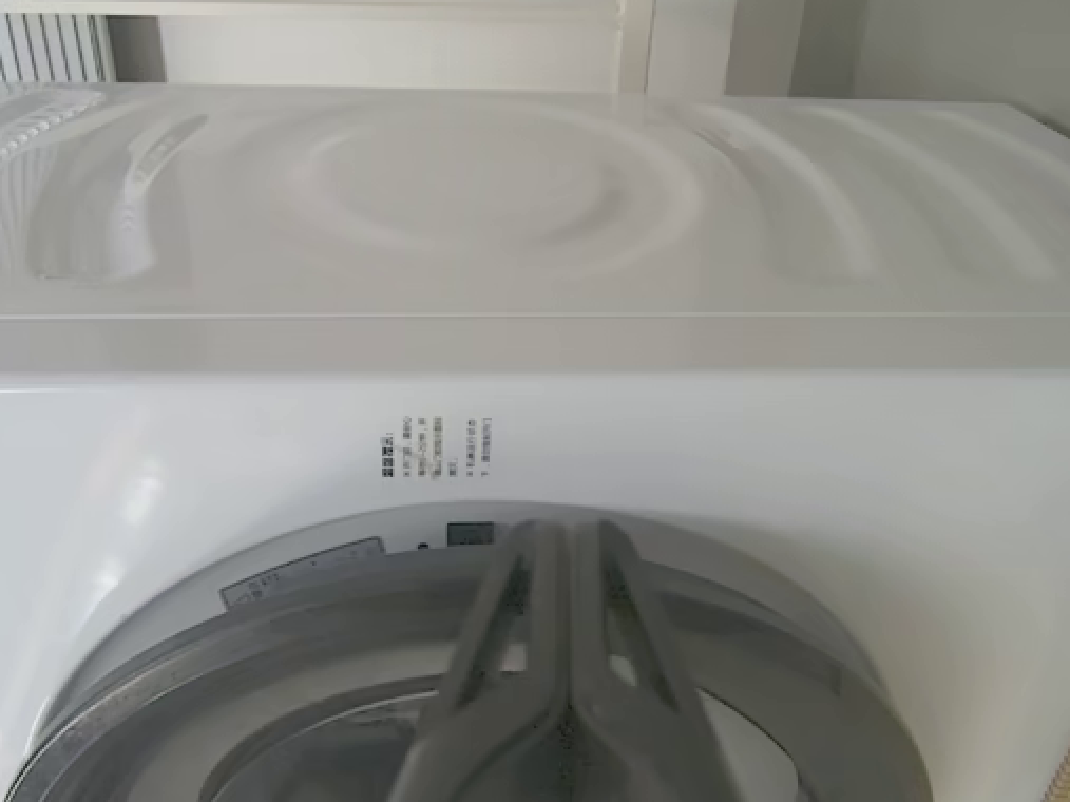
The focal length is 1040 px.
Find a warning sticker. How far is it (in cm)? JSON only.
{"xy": [442, 442], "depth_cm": 44.7}
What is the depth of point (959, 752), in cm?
59.2
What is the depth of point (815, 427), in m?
0.458
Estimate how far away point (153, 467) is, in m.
0.443
